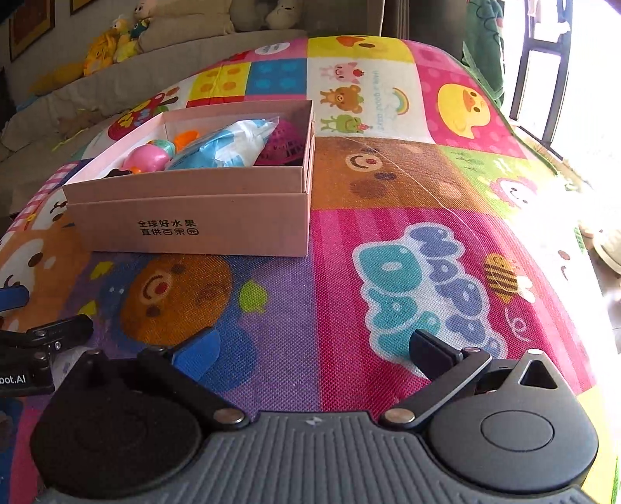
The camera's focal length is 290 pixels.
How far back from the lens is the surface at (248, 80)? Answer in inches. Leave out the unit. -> 16.3
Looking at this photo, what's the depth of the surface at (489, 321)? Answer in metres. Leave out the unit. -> 0.156
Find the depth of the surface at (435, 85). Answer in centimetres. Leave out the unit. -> 42.1
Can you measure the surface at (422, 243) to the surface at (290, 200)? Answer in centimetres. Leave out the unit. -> 10.8
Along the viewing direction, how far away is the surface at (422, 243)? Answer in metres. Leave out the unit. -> 0.210
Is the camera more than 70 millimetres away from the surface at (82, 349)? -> yes
